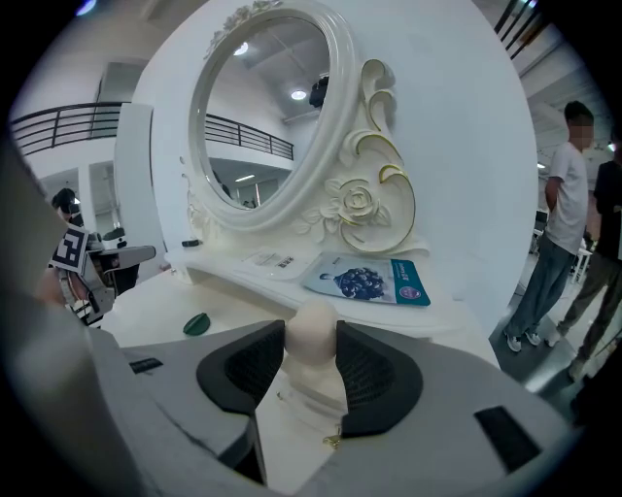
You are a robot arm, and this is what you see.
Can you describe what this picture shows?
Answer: A gripper holds a pale rounded object over a white vanity table with an ornate oval mirror, while people stand in the room behind.
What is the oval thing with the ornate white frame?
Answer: A mirror.
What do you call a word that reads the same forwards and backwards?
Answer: It is called a palindrome.
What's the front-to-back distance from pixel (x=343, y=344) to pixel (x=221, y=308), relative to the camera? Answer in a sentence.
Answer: Depth-wise, pixel (x=221, y=308) exceeds pixel (x=343, y=344) by 7.5 inches.
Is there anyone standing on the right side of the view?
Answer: Yes, there is.
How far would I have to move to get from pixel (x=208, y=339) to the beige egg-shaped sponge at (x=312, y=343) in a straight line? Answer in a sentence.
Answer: The actual distance between pixel (x=208, y=339) and the beige egg-shaped sponge at (x=312, y=343) is close to 2.7 inches.
